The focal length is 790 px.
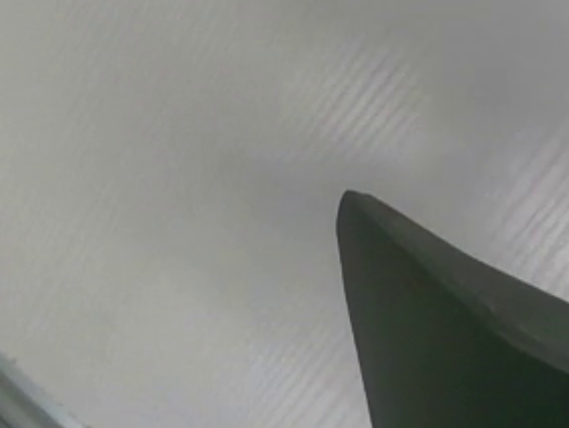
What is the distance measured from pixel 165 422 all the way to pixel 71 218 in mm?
96

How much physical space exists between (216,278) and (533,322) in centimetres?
24.1

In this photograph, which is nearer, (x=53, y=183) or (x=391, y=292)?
(x=391, y=292)

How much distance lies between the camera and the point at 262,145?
1.046 ft

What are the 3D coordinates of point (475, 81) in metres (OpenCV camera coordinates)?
(0.071, -0.050, 0.303)

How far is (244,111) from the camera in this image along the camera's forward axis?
319 millimetres

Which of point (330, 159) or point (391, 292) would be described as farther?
point (330, 159)

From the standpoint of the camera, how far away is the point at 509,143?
0.993ft

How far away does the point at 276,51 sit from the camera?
314 mm

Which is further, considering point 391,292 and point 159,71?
point 159,71

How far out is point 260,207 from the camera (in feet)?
1.055

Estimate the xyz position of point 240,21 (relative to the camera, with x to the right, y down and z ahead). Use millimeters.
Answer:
(-17, -79, 315)

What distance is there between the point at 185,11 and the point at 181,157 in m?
0.061

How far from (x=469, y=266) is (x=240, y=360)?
0.746 feet

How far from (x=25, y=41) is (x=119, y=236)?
9.7 cm

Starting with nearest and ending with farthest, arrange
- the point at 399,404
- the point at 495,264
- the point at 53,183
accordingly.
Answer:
the point at 399,404
the point at 495,264
the point at 53,183

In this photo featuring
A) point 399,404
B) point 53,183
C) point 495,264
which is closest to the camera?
point 399,404

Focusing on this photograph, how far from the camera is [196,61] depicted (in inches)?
12.58

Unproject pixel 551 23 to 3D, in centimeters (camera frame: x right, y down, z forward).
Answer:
(9.6, -7.0, 29.6)

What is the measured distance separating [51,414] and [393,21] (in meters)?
0.224

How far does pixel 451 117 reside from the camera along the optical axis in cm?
30.5

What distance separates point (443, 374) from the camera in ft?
0.344

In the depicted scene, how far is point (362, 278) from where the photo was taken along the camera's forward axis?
14.2cm
